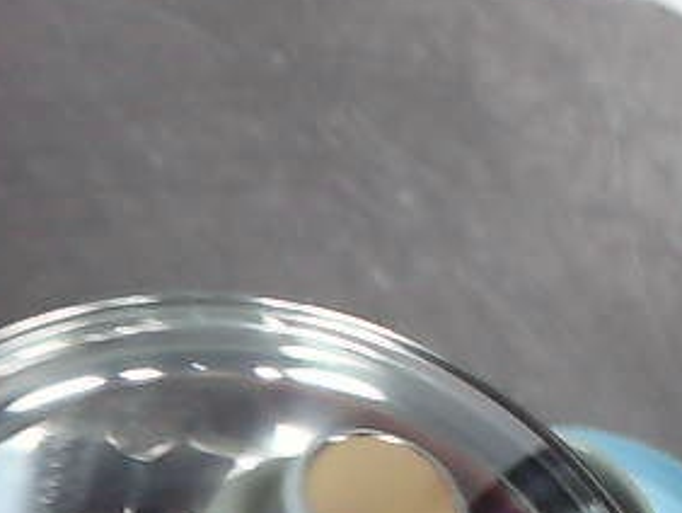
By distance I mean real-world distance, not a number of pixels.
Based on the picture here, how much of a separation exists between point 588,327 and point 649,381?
5.0 cm

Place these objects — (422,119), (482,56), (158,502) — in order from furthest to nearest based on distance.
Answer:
(482,56) → (422,119) → (158,502)

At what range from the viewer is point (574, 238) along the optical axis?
73.3 centimetres

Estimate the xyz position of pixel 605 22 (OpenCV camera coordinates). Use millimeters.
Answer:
(254, -225, 1047)

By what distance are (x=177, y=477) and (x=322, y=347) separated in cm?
6.1

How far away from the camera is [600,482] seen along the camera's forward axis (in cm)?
35.5

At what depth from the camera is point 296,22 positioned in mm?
822

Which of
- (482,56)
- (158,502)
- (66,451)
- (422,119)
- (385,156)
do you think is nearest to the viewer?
(66,451)

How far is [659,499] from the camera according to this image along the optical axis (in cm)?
55.6

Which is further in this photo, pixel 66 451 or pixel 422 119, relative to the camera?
pixel 422 119

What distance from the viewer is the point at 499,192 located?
0.74 m

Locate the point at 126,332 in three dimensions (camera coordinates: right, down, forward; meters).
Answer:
(-0.063, 0.023, 0.336)

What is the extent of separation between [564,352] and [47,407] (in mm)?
378

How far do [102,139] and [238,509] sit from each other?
41.1cm

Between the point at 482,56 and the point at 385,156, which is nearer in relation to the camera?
the point at 385,156

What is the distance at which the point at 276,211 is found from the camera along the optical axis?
0.64 meters

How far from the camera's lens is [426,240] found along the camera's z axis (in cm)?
67.2

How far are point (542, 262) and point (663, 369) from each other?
10.4cm

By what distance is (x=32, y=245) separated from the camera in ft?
1.82

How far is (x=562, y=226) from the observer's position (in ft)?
2.42

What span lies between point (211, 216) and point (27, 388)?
306 mm

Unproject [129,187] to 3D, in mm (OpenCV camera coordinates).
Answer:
(-112, -36, 615)
